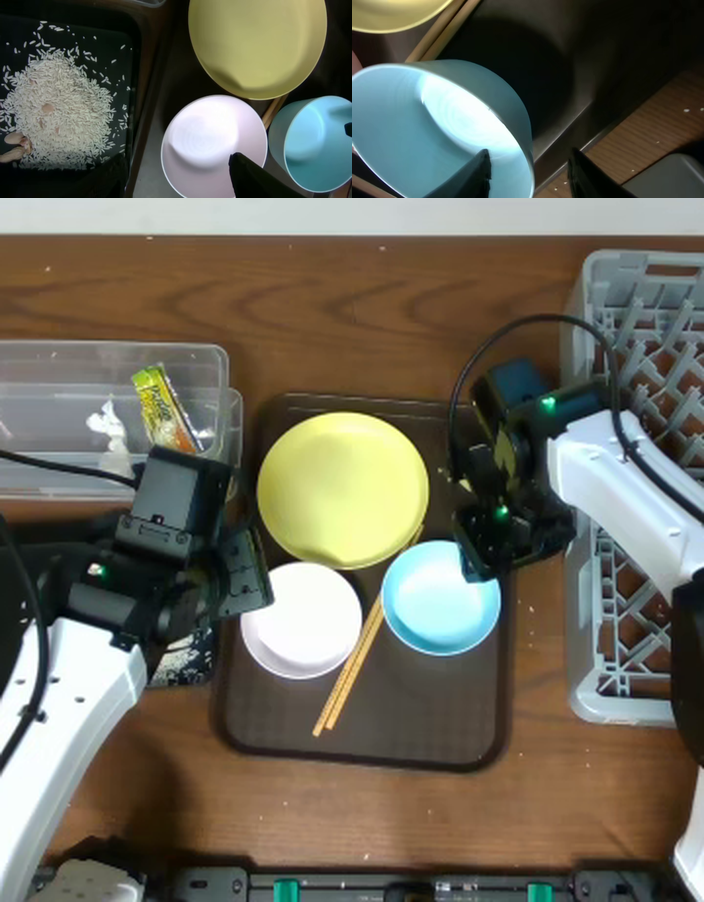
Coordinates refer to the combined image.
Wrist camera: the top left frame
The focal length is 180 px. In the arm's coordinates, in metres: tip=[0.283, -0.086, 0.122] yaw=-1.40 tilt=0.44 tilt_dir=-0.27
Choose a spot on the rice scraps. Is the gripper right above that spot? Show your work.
Rice scraps: pixel (55, 121)
Where the gripper would land: (155, 119)
Gap right in the image ≈ -0.111 m
Gap up in the image ≈ 0.001 m
Image right, in the arm's axes = (cos(yaw), sin(yaw)) = (cos(-1.40), sin(-1.40)) = (0.170, -0.985)
Image up, in the arm's axes = (-sin(yaw), cos(yaw)) = (0.985, 0.170)
Move = gap right × image right + gap up × image up = -0.111 × (0.170, -0.985) + 0.001 × (0.985, 0.170) = (-0.018, 0.110) m
Goal = tip + move = (0.283, -0.086) + (-0.018, 0.110) = (0.265, 0.024) m
Length of the move = √((-0.018)² + 0.110²) = 0.111 m
Lined up (within 0.02 m)? 0.111 ≥ 0.02, so no
